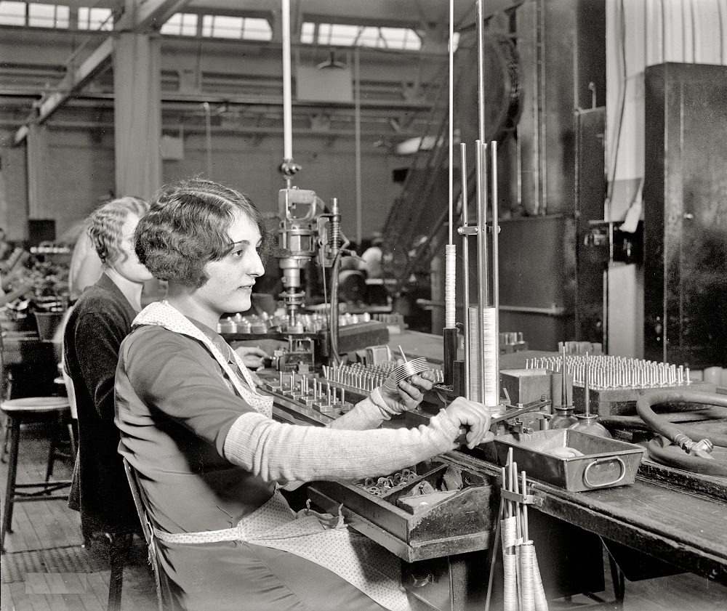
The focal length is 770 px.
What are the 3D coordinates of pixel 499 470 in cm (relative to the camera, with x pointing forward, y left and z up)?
(161, -28, -34)

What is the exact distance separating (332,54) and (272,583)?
30.2 feet

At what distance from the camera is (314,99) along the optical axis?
36.6 feet

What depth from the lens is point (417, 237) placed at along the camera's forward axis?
20.4ft

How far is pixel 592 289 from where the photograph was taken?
13.7ft

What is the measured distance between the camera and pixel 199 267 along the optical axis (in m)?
1.60

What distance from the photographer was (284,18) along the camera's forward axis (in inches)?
122

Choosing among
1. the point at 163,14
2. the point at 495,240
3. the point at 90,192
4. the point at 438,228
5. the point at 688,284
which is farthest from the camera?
the point at 90,192

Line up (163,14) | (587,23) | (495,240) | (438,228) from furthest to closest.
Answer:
(163,14) → (438,228) → (587,23) → (495,240)

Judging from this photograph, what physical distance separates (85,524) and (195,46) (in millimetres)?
10168

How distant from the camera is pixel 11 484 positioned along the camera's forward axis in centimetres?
358

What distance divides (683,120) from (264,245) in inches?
88.6

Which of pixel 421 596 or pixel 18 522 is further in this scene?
pixel 18 522

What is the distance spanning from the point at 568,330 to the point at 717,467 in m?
2.84

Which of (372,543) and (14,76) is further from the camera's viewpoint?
(14,76)

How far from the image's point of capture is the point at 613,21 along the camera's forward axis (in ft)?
13.5

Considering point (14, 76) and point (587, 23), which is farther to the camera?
point (14, 76)

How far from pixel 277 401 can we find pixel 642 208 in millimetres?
2367

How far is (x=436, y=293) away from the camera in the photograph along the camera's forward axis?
5.84 m

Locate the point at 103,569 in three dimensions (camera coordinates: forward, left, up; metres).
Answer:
(3.36, 1.13, -1.14)

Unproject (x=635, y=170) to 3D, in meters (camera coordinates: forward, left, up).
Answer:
(4.03, -1.42, 0.70)

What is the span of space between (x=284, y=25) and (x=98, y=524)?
78.9 inches

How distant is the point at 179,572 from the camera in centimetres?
153
